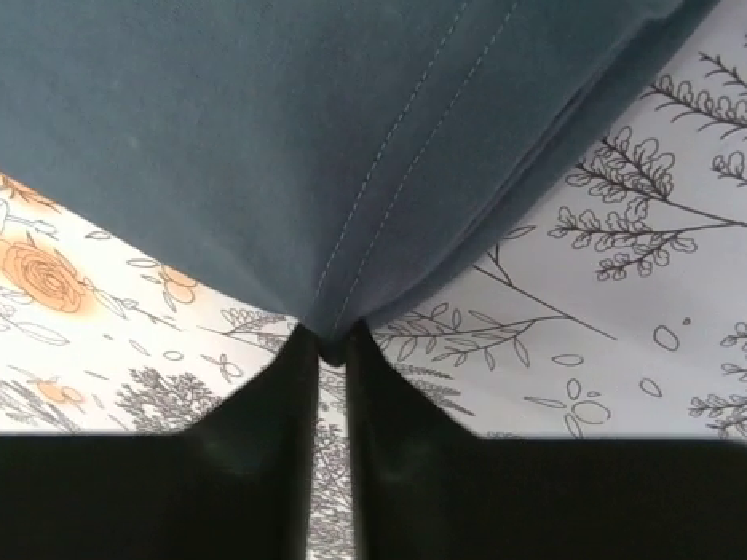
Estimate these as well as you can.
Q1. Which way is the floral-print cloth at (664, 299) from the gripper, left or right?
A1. From what I can see, right.

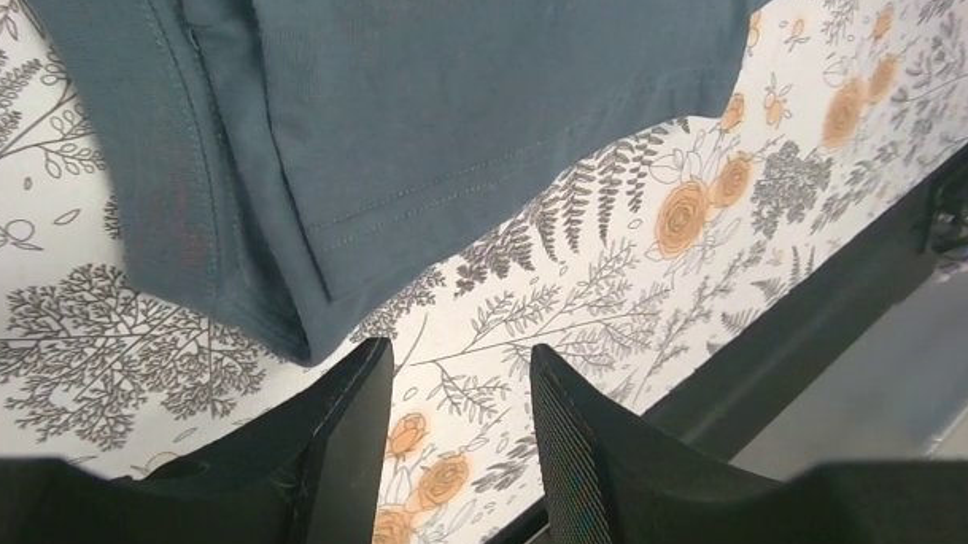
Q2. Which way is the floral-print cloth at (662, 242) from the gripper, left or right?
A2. From what I can see, right.

